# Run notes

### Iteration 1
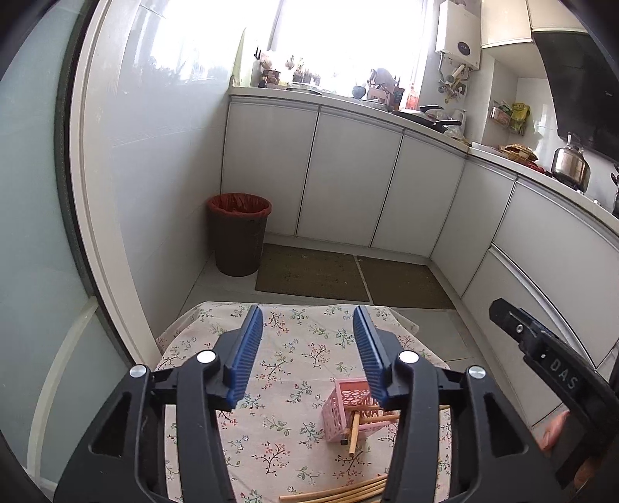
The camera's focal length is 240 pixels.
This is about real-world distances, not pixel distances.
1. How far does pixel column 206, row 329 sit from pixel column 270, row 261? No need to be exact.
28 in
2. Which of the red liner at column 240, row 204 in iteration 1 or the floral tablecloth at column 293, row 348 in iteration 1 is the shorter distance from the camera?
the floral tablecloth

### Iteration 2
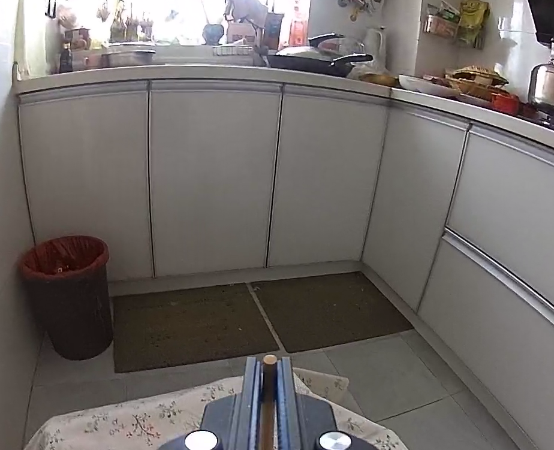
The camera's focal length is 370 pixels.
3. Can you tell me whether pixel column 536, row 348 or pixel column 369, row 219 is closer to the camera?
pixel column 536, row 348
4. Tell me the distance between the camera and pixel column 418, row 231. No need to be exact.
45 in

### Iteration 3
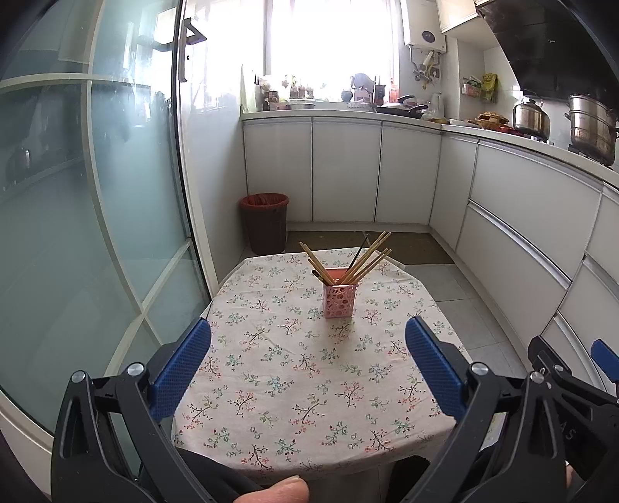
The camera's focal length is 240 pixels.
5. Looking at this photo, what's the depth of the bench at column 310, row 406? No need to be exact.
14 in
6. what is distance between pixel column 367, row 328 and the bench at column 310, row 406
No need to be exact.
9 in
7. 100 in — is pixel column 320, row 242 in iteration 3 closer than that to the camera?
yes
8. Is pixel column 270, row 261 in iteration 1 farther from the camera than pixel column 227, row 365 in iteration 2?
yes
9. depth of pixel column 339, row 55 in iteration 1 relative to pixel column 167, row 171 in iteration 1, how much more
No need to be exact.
27 in
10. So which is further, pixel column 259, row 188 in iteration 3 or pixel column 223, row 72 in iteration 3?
pixel column 259, row 188 in iteration 3
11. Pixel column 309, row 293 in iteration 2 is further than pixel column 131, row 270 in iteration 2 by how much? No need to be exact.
8 in
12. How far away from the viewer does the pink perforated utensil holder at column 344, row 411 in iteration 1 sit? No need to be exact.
10 in
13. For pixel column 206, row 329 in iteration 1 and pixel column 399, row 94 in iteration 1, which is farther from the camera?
pixel column 399, row 94 in iteration 1
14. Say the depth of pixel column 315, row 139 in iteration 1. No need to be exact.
38 in
